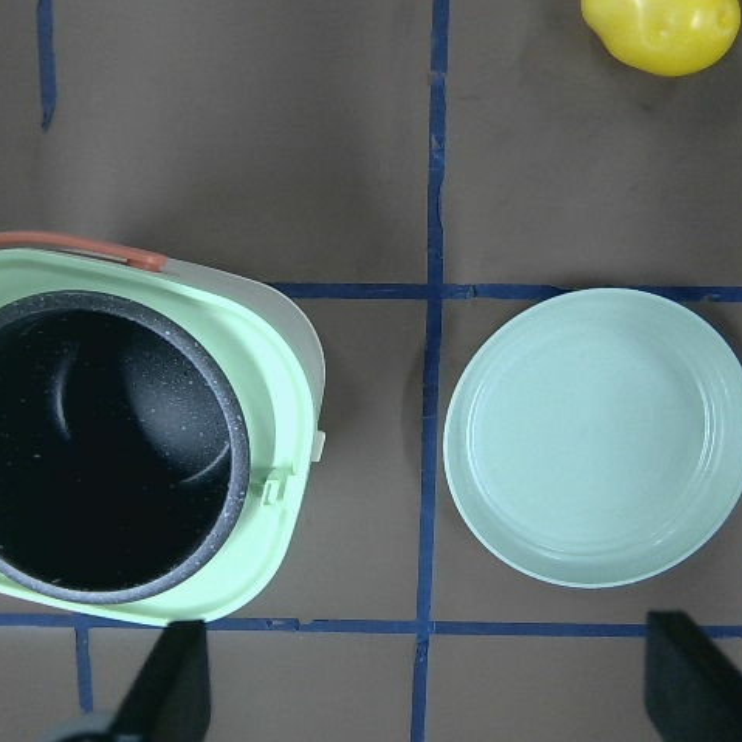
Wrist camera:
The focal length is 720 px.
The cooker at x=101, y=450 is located 0.306 metres from the end effector's fingertips.
